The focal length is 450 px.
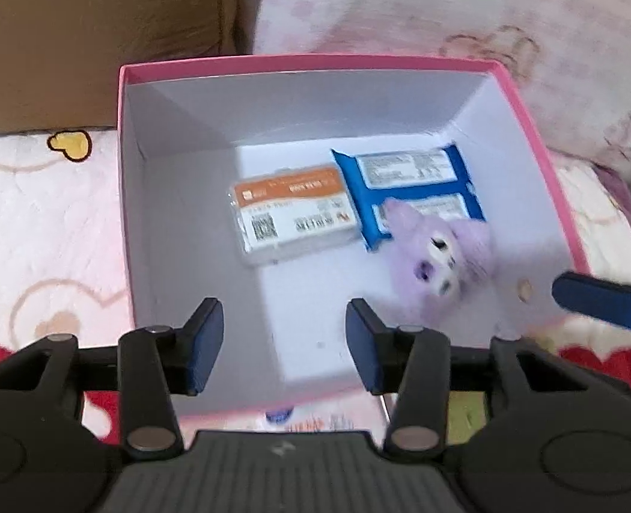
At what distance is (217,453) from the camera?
0.203 feet

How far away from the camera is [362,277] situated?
0.344 meters

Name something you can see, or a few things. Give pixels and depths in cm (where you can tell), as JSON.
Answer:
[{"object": "box", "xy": [132, 218]}, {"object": "wipes pack", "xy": [408, 188], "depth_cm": 35.7}, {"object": "plush toy", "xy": [442, 254], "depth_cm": 32.2}, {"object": "clear packet", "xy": [291, 218]}]

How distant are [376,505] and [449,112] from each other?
1.221 ft

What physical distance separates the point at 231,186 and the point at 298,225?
5.5 centimetres

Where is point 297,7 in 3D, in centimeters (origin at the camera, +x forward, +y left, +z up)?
(27.8, 1.0, 17.2)

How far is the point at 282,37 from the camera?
0.298 meters

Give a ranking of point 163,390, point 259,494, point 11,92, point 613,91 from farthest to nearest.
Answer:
point 613,91, point 11,92, point 163,390, point 259,494

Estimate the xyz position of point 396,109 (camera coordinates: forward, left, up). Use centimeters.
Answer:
(35.3, -6.9, 12.0)

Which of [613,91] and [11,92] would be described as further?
[613,91]

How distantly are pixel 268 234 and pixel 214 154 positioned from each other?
0.092m

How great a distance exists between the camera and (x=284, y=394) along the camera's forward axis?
30.4 centimetres

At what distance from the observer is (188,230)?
1.061 ft

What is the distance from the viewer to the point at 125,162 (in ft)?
0.789

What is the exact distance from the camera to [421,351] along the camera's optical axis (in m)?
0.093

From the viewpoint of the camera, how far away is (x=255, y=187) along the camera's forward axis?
0.314 metres

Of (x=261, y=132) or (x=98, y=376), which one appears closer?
(x=98, y=376)

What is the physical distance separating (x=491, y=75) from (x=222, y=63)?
0.711ft
